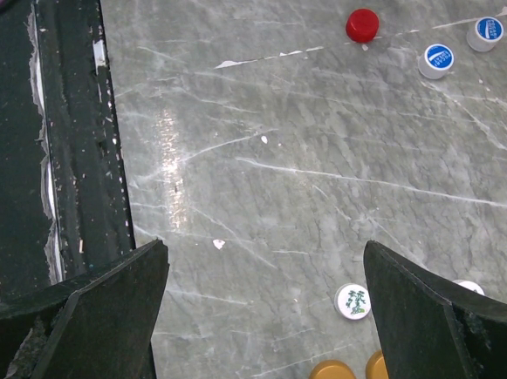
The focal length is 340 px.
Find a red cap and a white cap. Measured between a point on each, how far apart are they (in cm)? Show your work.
Red cap: pixel (362, 25), depth ≈ 33.8 cm
White cap: pixel (436, 61), depth ≈ 32.9 cm
Difference across the image ≈ 8.0 cm
Depth difference = 33.8 − 32.9 = 0.9 cm
Distance = √(difference across the image² + depth difference²) = √(8.0² + 0.9²) = 8.1 cm
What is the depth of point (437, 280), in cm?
9.7
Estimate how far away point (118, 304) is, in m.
0.10
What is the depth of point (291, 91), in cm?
33.5
